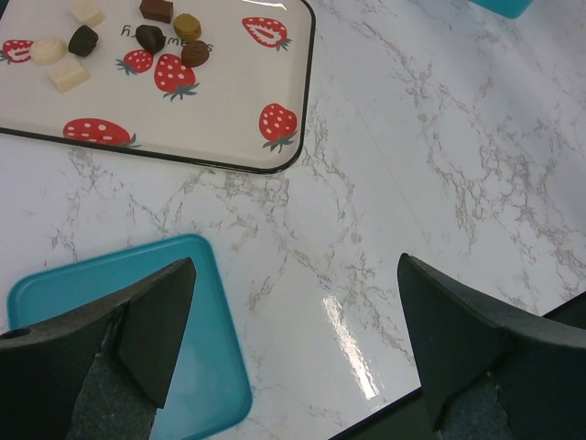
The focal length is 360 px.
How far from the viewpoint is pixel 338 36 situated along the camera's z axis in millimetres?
484

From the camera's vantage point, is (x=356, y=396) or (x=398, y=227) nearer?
(x=356, y=396)

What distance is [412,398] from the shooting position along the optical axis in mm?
364

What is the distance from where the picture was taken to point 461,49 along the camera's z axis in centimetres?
51.7

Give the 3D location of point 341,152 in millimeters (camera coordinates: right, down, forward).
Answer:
(52, -82, 431)

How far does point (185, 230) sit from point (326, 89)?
0.813 feet

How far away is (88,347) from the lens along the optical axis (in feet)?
0.25

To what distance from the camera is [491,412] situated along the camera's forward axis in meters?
0.08

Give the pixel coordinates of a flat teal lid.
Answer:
(101,293)

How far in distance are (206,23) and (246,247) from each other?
291 mm

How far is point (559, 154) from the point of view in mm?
492

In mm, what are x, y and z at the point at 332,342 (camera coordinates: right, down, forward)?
(35, 124, 366)

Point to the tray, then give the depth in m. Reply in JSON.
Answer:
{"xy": [220, 127], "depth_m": 0.409}

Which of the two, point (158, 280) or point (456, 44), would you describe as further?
point (456, 44)

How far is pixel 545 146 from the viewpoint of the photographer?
19.37 inches

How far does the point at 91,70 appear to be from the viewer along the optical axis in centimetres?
40.2

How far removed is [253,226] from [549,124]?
17.67 inches

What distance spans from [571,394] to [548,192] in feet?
1.67

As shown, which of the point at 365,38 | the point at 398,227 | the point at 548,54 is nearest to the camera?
the point at 398,227
